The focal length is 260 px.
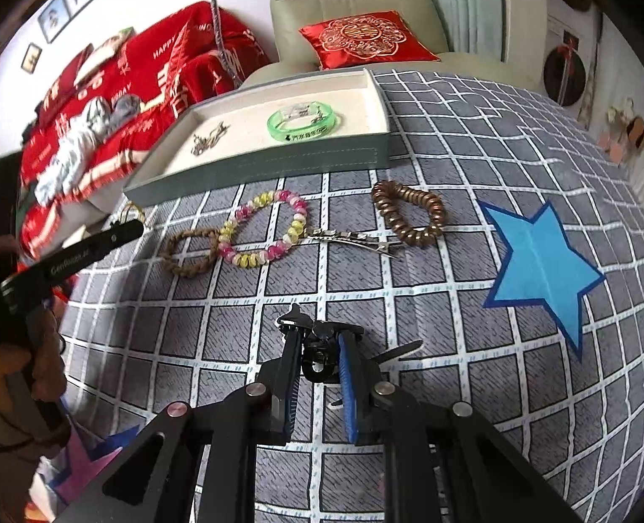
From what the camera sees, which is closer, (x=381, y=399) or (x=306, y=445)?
(x=381, y=399)

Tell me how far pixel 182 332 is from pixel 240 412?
0.12 metres

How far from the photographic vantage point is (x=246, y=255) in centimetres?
17.2

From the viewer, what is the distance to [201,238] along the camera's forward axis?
0.20 metres

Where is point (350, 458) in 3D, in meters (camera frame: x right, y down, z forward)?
(0.015, 0.098, 0.101)

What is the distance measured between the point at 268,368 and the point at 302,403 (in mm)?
52

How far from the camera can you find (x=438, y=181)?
190 mm

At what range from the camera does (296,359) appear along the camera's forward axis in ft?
0.30

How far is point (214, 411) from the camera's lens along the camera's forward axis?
0.208 feet

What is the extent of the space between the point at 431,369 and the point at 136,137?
122.5 centimetres

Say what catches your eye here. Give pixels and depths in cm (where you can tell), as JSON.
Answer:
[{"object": "worktop", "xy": [471, 165], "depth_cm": 19.6}, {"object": "brown coil tie", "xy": [409, 215]}, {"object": "shallow tray", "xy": [258, 165], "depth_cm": 20.9}, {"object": "beaded bracelet", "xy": [262, 227]}, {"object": "braided band", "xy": [190, 253]}, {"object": "metal clip", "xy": [353, 240], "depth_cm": 16.5}]

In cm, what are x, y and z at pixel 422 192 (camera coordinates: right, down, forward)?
(6.8, -4.7, 16.2)

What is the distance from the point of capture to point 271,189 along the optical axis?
217 mm

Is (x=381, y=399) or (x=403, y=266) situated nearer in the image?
(x=381, y=399)

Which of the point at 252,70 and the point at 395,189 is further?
the point at 252,70

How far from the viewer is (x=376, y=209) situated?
181 mm

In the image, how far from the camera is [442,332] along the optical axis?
0.420 ft

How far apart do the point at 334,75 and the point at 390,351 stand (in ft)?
1.17
